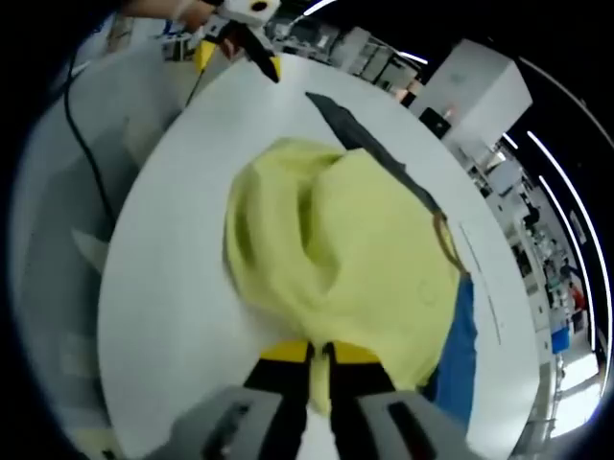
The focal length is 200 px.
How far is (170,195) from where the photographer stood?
15.4 centimetres

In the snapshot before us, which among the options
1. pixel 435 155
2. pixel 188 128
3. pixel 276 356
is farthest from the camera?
pixel 435 155

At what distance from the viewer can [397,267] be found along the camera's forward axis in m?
0.21

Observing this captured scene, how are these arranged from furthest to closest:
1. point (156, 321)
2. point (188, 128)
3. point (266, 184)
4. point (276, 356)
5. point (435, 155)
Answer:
point (435, 155)
point (188, 128)
point (266, 184)
point (156, 321)
point (276, 356)

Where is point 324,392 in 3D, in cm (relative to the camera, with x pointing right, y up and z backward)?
(0.6, -10.5, -11.8)

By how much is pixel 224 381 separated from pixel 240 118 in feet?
1.11

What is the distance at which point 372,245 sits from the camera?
8.28 inches

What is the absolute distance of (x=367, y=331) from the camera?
0.507ft

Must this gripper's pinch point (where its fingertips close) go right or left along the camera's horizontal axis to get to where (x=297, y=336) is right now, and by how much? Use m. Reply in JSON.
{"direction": "left", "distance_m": 0.025}

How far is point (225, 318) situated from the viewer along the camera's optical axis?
0.13 meters

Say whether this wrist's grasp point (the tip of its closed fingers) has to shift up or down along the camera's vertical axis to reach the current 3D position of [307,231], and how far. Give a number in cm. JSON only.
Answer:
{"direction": "up", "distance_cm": 6.9}

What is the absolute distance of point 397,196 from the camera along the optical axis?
0.29m

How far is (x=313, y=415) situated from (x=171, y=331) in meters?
0.12

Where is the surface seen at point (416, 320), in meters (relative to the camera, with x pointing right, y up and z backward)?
(0.107, -0.079, -0.186)

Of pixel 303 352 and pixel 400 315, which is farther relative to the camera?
pixel 400 315

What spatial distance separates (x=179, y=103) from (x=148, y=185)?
22.1cm

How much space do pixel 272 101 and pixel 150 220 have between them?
347mm

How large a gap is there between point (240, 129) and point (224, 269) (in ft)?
0.70

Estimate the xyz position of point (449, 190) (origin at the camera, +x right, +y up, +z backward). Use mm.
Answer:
(378, 160, -471)

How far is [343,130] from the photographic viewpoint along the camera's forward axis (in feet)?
1.17

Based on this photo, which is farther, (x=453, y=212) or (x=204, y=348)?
(x=453, y=212)

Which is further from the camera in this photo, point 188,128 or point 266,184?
point 188,128

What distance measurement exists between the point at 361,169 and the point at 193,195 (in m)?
0.21

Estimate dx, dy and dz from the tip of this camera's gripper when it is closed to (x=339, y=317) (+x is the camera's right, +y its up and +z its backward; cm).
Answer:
(0.5, 0.2, -1.5)

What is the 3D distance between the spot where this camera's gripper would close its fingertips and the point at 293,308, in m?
0.03

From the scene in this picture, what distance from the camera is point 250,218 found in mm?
154

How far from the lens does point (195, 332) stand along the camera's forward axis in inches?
4.48
